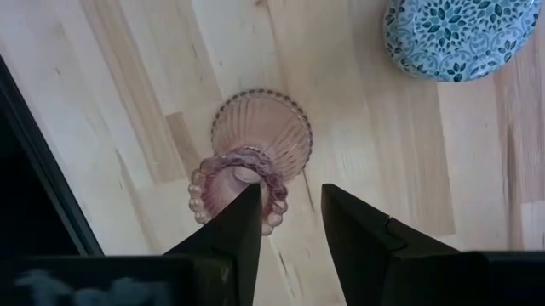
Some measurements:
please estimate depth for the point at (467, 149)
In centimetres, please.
~17.9cm

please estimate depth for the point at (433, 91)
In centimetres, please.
~17.1cm

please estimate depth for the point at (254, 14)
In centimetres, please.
~16.8cm

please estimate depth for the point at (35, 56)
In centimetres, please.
~18.7cm

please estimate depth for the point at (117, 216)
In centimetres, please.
~21.4cm

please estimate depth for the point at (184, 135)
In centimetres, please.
~19.3cm

